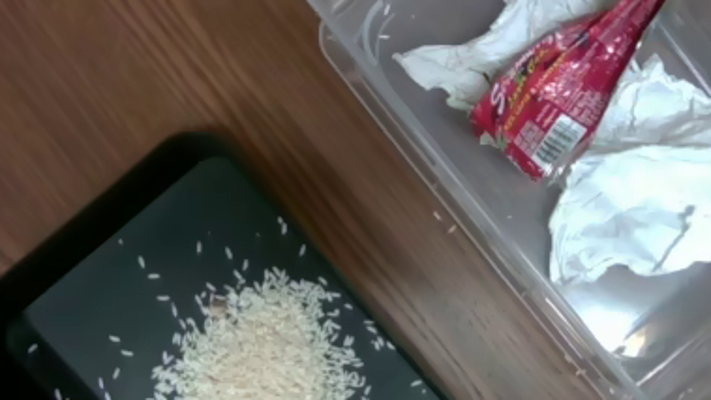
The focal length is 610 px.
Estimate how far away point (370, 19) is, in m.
0.357
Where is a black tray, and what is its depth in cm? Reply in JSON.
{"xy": [29, 344], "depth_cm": 34.4}
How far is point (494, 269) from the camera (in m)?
0.373
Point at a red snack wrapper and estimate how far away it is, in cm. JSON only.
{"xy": [541, 107], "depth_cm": 34.6}
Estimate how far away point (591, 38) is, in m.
0.333
